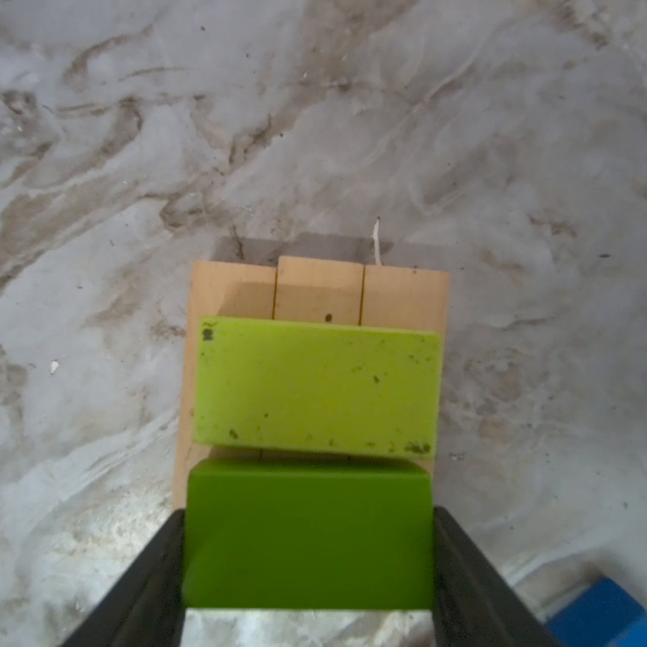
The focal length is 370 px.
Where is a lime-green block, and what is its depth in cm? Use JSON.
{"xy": [301, 535], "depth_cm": 8.6}
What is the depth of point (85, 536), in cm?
11.9
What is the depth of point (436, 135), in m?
0.118
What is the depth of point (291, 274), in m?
0.104
